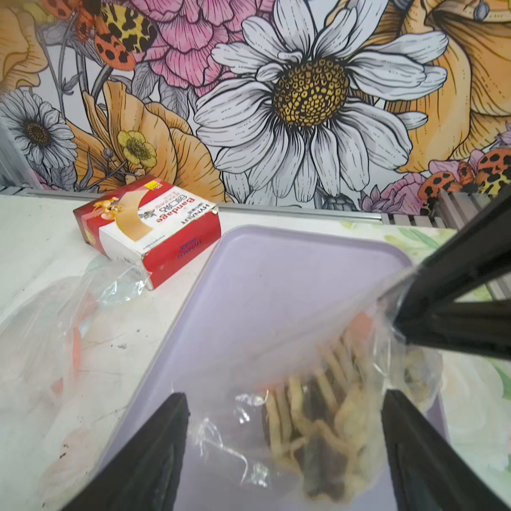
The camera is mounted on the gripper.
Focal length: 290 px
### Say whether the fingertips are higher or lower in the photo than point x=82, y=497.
higher

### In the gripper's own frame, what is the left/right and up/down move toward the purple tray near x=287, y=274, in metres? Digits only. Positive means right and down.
[-0.001, 0.080]

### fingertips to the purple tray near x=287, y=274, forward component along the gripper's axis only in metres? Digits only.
0.209

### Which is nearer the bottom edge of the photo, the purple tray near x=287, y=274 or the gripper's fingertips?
the gripper's fingertips

